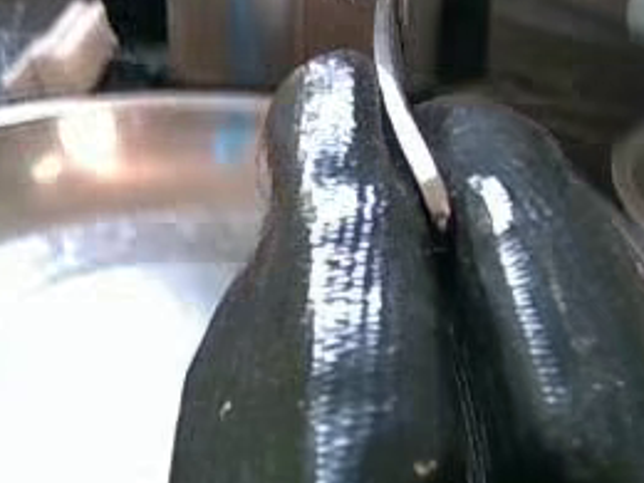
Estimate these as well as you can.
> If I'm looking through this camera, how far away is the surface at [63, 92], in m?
0.364 meters
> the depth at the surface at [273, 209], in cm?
7.4 centimeters
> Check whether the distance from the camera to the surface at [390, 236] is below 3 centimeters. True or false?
false
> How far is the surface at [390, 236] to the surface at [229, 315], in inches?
0.5 inches
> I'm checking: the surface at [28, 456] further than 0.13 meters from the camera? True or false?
true
